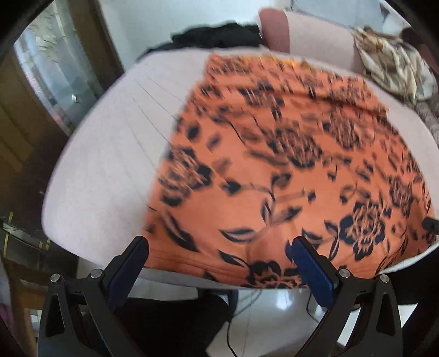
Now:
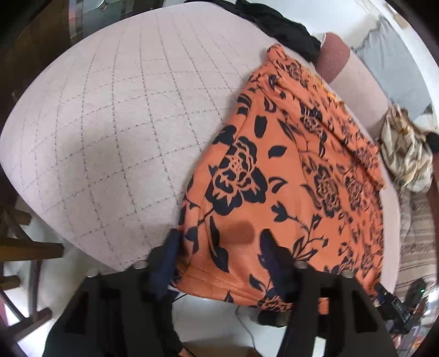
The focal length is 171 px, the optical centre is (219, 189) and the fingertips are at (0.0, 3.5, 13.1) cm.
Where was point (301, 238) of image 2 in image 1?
[265, 202]
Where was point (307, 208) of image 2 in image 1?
[260, 172]
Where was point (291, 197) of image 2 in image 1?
[239, 170]
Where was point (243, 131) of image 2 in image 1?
[177, 142]
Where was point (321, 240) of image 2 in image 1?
[303, 196]
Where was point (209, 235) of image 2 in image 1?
[171, 225]
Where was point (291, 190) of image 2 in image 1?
[238, 164]
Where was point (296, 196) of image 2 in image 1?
[244, 167]
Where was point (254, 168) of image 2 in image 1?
[195, 163]
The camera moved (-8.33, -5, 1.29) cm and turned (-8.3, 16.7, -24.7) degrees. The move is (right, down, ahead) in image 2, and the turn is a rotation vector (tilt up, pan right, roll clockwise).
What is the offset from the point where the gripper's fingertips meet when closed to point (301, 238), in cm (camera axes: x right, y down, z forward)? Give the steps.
Same point in image 1: (265, 202)
Lens distortion: too large to triangulate
Depth by eye ≈ 14.6 cm
Right of the camera ≈ 8.0 cm
Down from the camera ≈ 4.8 cm
From the fingertips = (right, down, depth) - fingertips = (8.0, 4.8, 14.6) - (0.0, 3.5, 13.1) = (8.0, 1.3, 1.5) cm
Between the fingers? no
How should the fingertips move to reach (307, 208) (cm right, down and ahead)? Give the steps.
Same point in image 1: (260, 172)
Lens distortion: too large to triangulate
Depth by eye ≈ 15.5 cm
Right of the camera ≈ 8.9 cm
Down from the camera ≈ 2.0 cm
From the fingertips = (right, down, depth) - fingertips = (8.9, 2.0, 15.5) - (0.0, 3.5, 13.1) = (8.9, -1.5, 2.4) cm
Between the fingers? no
